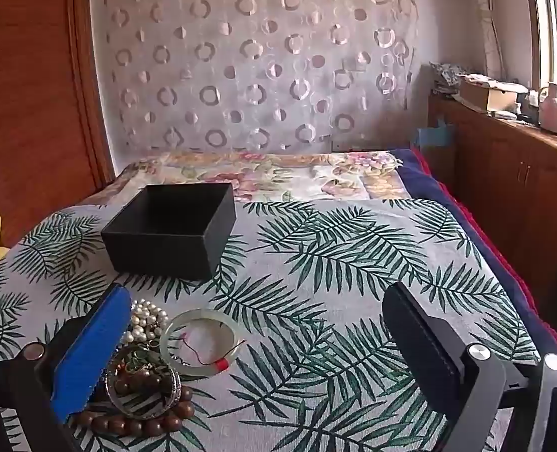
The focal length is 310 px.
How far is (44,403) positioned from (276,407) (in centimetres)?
18.2

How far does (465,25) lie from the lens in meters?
1.58

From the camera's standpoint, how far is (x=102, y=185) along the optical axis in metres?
1.36

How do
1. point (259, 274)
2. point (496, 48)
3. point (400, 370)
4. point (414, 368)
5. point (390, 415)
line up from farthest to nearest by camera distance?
point (496, 48) > point (259, 274) > point (400, 370) > point (390, 415) > point (414, 368)

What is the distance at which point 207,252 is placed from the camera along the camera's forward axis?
30.2 cm

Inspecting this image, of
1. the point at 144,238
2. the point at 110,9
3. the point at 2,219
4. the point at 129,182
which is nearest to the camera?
the point at 144,238

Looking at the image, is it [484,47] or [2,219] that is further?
[484,47]

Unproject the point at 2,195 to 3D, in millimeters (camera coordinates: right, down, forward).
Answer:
(-912, -80, 714)

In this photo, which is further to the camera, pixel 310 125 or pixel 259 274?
pixel 310 125

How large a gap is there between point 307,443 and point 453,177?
6.329 ft

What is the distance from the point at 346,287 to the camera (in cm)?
29.9

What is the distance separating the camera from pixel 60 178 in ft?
3.40

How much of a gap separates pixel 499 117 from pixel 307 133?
132.1 cm

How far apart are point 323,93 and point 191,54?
0.97m

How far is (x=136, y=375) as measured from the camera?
0.674 ft

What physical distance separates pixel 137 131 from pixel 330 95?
1469 millimetres

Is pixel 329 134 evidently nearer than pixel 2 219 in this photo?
No

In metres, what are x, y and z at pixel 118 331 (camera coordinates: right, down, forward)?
(-0.056, 0.039, 0.094)

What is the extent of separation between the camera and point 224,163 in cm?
145.3

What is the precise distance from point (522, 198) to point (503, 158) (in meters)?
0.24

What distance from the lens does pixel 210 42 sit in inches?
71.02

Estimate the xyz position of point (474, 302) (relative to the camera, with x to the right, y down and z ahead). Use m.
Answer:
(0.195, 0.080, 0.256)

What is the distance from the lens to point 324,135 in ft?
7.01
